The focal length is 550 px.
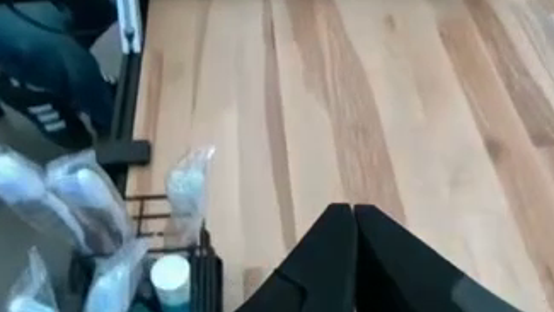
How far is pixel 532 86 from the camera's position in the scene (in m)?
0.53

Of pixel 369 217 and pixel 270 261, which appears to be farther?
pixel 270 261

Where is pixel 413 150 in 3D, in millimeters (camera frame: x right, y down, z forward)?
(123, -5, 493)

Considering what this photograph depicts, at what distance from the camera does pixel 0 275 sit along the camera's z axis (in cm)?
136.6

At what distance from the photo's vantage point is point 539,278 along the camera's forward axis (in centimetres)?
41.0

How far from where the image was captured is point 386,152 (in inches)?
19.43

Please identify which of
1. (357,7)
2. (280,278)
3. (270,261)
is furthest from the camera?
(357,7)

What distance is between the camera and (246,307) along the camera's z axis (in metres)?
0.07

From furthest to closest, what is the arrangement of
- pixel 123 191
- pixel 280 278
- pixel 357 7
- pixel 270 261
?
pixel 357 7, pixel 123 191, pixel 270 261, pixel 280 278

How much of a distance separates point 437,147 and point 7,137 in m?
1.47

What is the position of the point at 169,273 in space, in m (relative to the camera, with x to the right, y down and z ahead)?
(-0.060, 0.066, 0.318)

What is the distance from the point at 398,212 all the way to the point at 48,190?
283 mm

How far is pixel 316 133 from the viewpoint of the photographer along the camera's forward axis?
511 millimetres

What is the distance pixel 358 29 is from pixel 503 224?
26.8cm

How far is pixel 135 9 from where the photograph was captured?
1.960 ft

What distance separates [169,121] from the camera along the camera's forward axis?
0.53 metres

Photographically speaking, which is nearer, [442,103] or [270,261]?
[270,261]

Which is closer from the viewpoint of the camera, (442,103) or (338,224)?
(338,224)

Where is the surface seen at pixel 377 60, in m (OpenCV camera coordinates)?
(0.105, -0.100, 0.570)

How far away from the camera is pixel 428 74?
1.814 ft

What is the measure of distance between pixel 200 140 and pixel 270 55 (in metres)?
0.13

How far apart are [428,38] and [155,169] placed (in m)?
0.32

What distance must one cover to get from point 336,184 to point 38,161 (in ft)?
4.27
